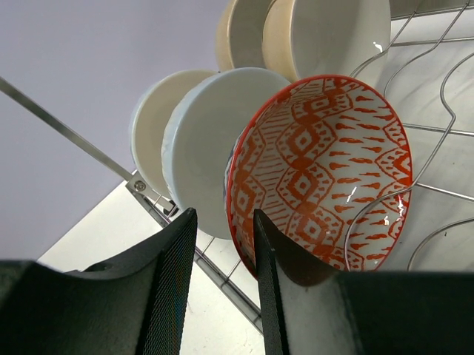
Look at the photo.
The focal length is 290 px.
The forward distance from the fingertips along the approach axis to the white bowl seen at 157,103 is 11.7 centimetres.
To line up with the patterned bowl seen at 323,149, the gripper must shift right.
With respect to the fingers, the dish rack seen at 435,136 is located on the right.
Measured along the approach axis, the fingertips are short of the patterned bowl seen at 323,149 by 5.9 centimetres.
